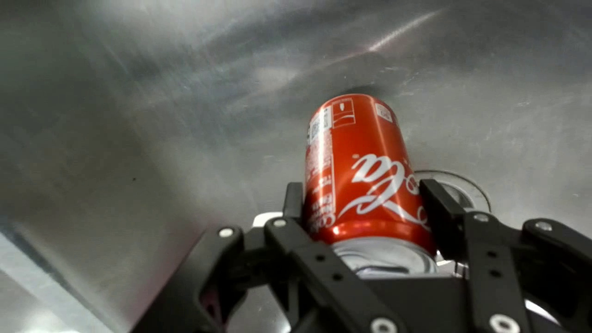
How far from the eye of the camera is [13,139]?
14.2 cm

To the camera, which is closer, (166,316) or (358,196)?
(166,316)

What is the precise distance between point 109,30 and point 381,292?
0.19 metres

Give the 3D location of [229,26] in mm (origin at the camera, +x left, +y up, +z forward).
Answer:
(40, 80, 195)

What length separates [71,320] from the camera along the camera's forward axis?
0.17 metres

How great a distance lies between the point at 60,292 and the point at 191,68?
0.453 feet

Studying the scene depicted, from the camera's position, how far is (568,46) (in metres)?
0.19

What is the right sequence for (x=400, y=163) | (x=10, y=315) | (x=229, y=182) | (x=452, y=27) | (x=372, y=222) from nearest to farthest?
(x=372, y=222) < (x=400, y=163) < (x=452, y=27) < (x=229, y=182) < (x=10, y=315)

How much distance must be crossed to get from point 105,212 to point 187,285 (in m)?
0.12

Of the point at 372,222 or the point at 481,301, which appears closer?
the point at 481,301

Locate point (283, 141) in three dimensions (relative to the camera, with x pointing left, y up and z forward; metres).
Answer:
(0.011, 0.018, 0.239)

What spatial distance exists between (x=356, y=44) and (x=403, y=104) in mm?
50

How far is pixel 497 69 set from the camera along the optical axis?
0.651 feet

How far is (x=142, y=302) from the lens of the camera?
19.7cm

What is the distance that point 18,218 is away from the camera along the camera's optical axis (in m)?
0.14

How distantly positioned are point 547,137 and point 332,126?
158 millimetres

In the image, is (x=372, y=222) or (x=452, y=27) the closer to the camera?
(x=372, y=222)

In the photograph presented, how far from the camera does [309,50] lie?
0.20 m

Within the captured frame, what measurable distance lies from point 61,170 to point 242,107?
0.11 metres

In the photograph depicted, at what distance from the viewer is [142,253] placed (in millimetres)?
203

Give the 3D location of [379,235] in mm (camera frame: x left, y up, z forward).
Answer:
(-27, -23, 114)

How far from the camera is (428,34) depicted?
19.0 centimetres

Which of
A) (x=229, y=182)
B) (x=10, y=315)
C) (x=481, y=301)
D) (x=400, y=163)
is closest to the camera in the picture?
(x=481, y=301)
